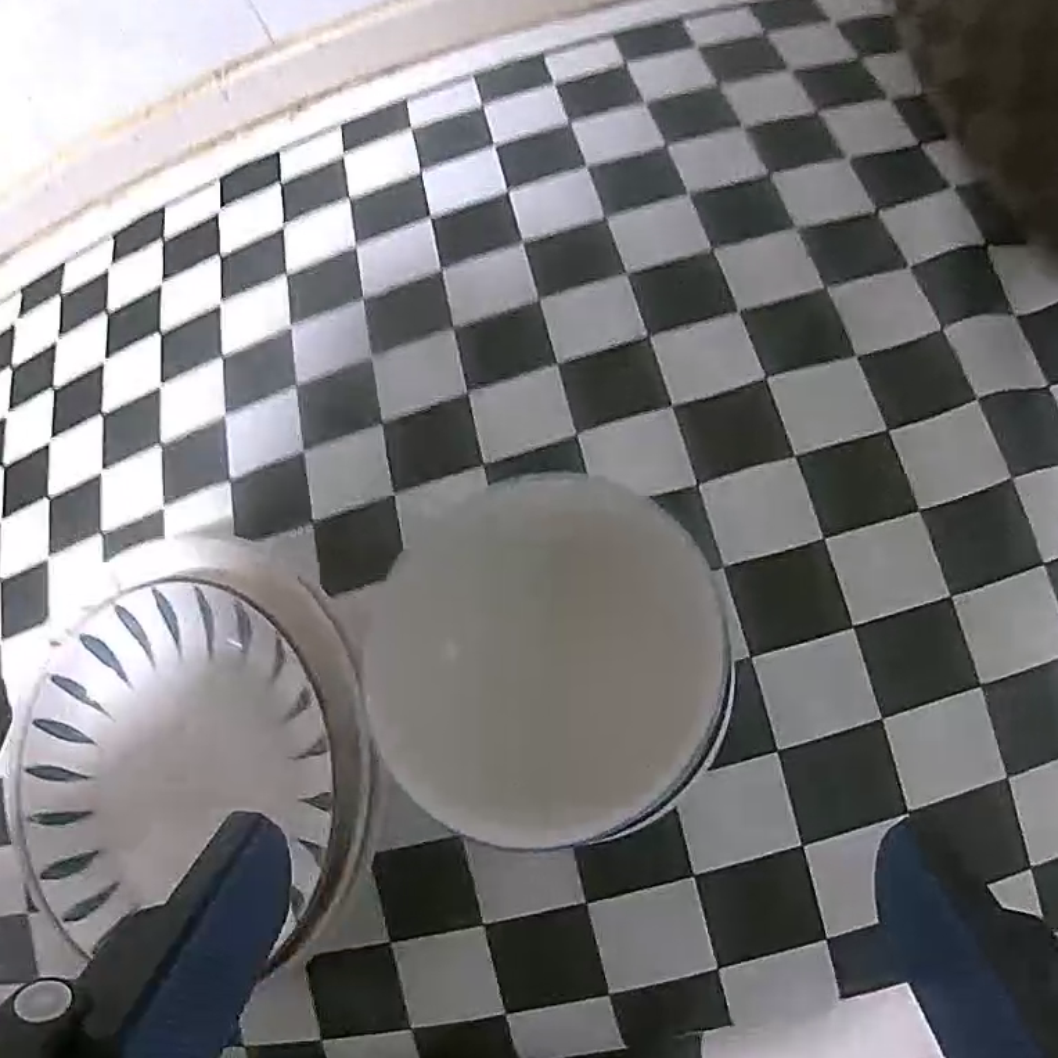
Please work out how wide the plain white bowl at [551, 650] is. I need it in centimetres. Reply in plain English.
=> The plain white bowl at [551, 650] has a width of 11cm.
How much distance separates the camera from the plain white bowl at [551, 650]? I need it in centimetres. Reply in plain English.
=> The plain white bowl at [551, 650] sits 23cm from the camera.
